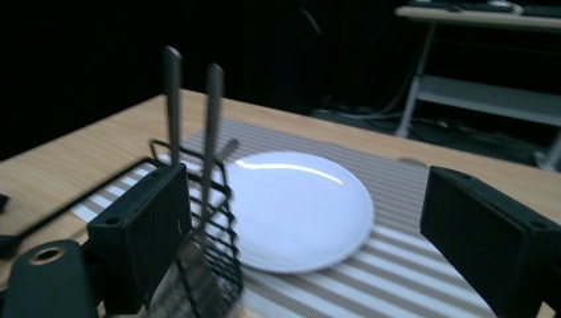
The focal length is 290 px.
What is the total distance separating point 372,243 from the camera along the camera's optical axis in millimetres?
309

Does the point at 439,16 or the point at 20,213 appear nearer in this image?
the point at 20,213

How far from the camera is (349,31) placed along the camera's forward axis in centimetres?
191.6

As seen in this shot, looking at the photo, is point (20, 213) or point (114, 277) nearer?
point (114, 277)

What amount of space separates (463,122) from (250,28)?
1.491 m

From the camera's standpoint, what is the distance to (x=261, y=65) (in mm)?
1538

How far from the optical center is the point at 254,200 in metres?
0.358

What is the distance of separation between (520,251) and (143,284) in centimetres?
8.2

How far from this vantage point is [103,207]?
35.3 centimetres

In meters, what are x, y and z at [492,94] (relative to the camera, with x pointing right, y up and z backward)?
(1.112, 0.335, -1.489)

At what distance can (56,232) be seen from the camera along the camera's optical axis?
12.61 inches

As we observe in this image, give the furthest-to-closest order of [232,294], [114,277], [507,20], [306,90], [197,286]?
[306,90]
[507,20]
[232,294]
[197,286]
[114,277]

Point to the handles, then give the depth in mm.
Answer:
(173, 100), 169 mm

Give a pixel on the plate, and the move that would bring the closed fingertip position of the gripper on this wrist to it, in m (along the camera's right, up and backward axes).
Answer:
(298,210), offset (0.013, -0.055, -0.232)

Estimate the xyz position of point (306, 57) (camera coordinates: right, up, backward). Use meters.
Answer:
(0.149, 0.569, -1.617)

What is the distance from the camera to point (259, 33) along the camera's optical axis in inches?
57.07

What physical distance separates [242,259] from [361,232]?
12.5 cm

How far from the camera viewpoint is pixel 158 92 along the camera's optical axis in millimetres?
1408

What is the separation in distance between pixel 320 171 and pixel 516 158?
1728mm
